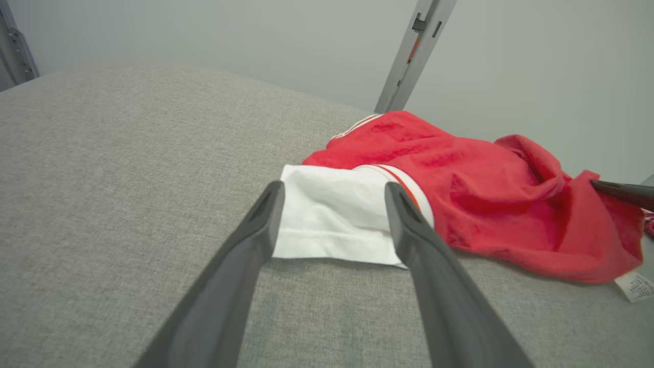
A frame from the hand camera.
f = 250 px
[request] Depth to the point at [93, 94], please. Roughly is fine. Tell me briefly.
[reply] The distance from the camera to the point at [93, 94] is 25 centimetres.
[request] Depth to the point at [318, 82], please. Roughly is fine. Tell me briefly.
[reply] The distance from the camera to the point at [318, 82] is 66 centimetres.
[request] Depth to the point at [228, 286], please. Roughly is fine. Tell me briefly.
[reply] The distance from the camera to the point at [228, 286] is 6 centimetres.
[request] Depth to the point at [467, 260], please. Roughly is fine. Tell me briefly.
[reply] The distance from the camera to the point at [467, 260] is 20 centimetres.
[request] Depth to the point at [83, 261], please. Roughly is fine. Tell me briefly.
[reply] The distance from the camera to the point at [83, 261] is 14 centimetres.
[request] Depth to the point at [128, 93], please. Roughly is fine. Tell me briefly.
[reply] The distance from the camera to the point at [128, 93] is 27 centimetres.
